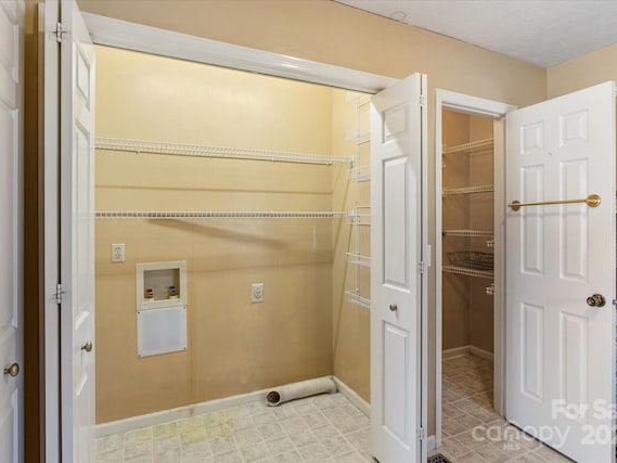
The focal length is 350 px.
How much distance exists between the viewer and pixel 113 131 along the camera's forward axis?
2.33 m

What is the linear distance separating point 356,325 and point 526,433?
1293 millimetres

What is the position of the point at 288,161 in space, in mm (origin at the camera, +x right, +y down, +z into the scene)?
(-155, -567, 2796)

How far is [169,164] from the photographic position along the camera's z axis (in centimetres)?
248

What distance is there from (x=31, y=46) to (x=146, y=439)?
228cm

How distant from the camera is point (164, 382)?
249cm

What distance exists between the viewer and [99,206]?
91.2 inches

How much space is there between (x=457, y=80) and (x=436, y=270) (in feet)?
4.00

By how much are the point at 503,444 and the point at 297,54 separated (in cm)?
262

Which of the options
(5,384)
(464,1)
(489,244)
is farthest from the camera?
(489,244)

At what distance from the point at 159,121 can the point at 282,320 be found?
1750mm

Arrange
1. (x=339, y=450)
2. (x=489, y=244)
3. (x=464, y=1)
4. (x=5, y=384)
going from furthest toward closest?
(x=489, y=244), (x=339, y=450), (x=464, y=1), (x=5, y=384)

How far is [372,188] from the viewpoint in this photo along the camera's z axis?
2.03m

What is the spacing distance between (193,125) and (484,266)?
2770 mm

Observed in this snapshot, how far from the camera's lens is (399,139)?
1795 mm

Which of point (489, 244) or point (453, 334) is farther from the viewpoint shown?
point (453, 334)

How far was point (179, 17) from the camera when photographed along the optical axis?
4.96ft

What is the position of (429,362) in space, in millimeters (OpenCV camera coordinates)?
(754, 812, 2129)

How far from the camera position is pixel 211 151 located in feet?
8.13

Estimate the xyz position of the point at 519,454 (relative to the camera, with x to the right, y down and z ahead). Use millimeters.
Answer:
(1277, 1348, 2061)

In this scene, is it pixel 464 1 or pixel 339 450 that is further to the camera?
pixel 339 450

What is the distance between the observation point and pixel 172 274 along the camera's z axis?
254cm

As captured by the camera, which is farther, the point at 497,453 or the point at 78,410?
the point at 497,453
